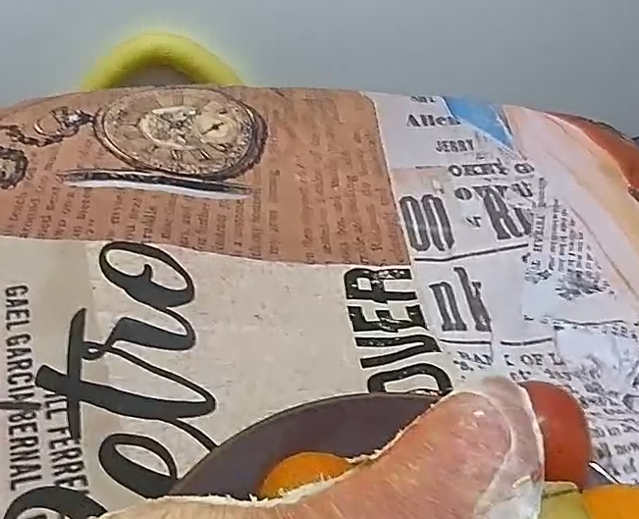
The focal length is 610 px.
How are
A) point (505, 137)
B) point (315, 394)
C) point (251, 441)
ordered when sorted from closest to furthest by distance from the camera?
point (251, 441), point (315, 394), point (505, 137)

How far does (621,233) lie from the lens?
1.191 ft

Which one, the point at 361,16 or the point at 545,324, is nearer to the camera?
the point at 545,324

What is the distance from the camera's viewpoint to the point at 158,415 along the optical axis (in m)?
0.24

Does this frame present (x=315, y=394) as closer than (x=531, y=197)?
Yes

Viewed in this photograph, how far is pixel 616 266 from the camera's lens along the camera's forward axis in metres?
0.34

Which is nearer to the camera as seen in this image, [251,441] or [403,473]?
[403,473]

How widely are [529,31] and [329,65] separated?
0.44 m

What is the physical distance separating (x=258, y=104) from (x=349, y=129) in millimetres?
82

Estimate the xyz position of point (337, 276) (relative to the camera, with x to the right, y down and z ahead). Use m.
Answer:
(0.010, 0.010, 0.351)

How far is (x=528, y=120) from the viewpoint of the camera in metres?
0.49

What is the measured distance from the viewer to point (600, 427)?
0.821ft

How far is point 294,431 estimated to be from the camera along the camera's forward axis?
0.20m

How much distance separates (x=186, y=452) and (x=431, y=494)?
14.3 cm

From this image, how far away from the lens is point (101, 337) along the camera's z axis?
283 millimetres

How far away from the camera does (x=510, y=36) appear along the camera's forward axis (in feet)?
3.98

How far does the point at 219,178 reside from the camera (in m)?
0.41

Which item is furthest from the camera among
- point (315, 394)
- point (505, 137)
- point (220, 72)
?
point (220, 72)

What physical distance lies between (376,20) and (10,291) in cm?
103.7

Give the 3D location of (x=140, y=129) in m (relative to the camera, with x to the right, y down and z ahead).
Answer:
(-0.130, -0.100, 0.429)

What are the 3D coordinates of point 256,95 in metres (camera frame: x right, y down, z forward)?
(-0.053, -0.142, 0.505)

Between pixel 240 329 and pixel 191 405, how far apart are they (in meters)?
0.06

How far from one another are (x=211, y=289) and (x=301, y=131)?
184 millimetres
